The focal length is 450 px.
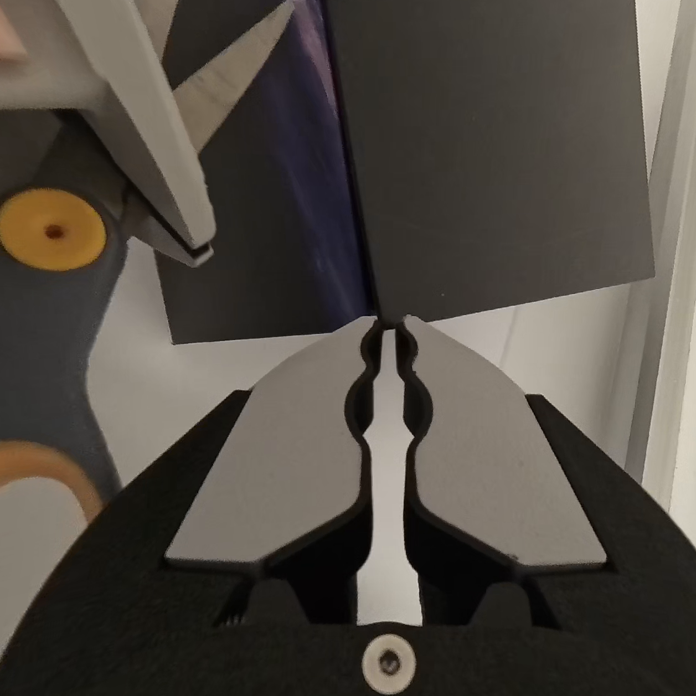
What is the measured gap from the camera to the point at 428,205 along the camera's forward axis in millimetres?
160

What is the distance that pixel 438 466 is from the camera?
7.6 cm

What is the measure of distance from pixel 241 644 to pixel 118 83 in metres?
0.09

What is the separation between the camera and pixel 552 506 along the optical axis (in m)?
0.07

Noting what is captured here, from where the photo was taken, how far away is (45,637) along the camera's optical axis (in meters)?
0.06

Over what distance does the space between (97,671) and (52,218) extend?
0.08 m

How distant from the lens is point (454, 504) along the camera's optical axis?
0.228 feet

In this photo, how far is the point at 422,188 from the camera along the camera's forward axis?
15.8cm

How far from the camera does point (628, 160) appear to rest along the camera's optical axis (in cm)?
26.9

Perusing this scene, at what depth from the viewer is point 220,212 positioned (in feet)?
0.71

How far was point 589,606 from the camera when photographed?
0.180 feet

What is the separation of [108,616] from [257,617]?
1.9 cm

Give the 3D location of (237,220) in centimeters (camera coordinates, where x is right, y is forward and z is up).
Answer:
(-4.7, 20.7, 5.7)

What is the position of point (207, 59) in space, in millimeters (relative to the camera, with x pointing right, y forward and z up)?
(-56, 197, 121)

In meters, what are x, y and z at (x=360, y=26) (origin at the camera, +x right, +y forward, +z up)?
(0.005, 0.143, 0.102)
